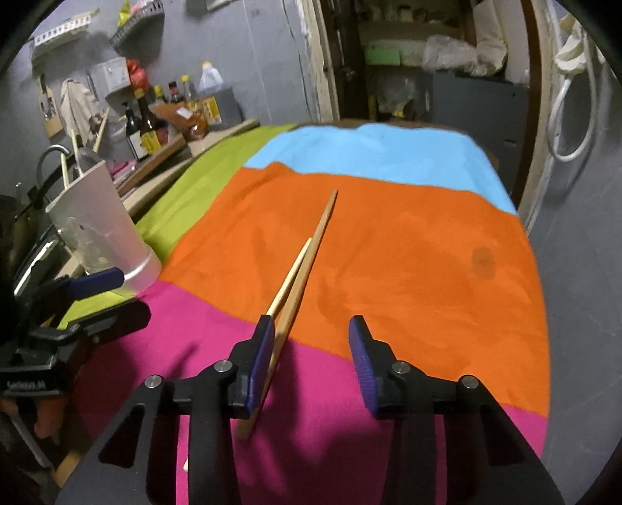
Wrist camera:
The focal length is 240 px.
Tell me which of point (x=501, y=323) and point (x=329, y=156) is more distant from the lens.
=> point (x=329, y=156)
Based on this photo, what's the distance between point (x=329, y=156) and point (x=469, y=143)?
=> 8.8 inches
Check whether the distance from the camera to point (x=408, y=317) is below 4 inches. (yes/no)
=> no
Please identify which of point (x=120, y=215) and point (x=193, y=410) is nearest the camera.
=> point (x=193, y=410)
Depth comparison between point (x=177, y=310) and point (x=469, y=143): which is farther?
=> point (x=469, y=143)
